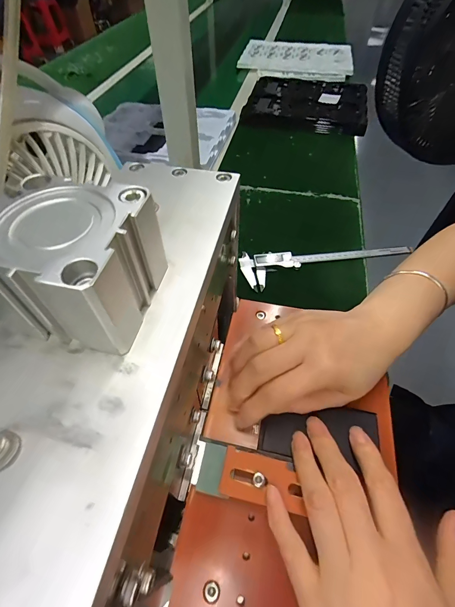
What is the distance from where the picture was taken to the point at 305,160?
779 millimetres

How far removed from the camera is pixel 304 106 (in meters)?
0.787

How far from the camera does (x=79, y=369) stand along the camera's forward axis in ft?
0.375

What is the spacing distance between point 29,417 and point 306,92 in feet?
3.418

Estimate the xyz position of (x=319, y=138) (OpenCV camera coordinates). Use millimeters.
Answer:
(229, -411, 754)

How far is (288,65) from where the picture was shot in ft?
3.242

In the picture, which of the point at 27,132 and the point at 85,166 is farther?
the point at 85,166

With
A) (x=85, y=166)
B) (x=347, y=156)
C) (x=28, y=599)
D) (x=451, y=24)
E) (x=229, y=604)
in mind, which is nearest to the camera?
(x=28, y=599)

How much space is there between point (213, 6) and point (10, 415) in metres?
2.349

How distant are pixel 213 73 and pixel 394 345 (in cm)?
252.3

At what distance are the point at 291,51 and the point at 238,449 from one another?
1346 millimetres

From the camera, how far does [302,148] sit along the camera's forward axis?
2.490 ft

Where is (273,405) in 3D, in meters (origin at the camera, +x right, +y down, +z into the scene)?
(0.032, 0.071, 0.211)

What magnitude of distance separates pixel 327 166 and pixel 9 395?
2.766 feet

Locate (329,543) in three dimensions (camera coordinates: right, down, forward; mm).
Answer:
(56, 131, 165)

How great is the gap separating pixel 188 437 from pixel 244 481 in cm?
4.8

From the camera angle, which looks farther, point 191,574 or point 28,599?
point 191,574

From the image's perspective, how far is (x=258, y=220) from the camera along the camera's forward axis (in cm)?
60.1

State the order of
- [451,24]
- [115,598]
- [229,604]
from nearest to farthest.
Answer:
[115,598] → [229,604] → [451,24]

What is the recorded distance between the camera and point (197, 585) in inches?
6.95

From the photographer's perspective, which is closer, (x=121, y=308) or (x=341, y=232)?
(x=121, y=308)

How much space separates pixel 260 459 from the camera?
0.207 meters

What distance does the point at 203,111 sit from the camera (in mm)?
755
